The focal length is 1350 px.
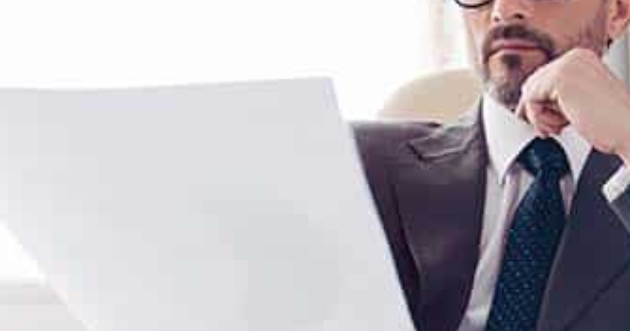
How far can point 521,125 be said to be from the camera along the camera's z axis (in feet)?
5.10

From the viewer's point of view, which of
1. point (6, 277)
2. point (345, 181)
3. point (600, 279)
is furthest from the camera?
point (6, 277)

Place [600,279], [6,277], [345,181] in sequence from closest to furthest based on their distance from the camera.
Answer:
[345,181]
[600,279]
[6,277]

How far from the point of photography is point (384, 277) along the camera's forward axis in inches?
29.2

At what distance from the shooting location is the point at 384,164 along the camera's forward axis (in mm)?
1547

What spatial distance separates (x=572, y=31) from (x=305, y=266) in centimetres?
103

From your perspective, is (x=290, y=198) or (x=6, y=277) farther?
(x=6, y=277)

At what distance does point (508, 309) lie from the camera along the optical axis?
4.62 feet

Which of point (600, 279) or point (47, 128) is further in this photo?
point (600, 279)

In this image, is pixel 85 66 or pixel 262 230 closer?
pixel 262 230

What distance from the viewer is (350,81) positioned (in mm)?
3345

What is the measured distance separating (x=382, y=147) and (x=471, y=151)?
105 millimetres

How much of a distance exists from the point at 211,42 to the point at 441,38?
2.20 feet

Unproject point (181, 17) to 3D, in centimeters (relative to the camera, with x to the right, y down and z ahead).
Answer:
(-30, -34, 313)

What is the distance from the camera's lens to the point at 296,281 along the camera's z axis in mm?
765

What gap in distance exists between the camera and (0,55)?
2917 millimetres

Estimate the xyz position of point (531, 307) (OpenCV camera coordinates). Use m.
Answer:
(0.23, 0.15, 1.41)

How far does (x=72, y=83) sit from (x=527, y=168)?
5.28 ft

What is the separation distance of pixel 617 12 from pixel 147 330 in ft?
3.66

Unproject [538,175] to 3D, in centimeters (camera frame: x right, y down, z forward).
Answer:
(25, 1, 151)

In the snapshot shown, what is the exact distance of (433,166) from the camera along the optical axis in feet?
5.10

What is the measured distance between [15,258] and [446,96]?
130 cm

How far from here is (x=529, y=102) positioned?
1361 millimetres
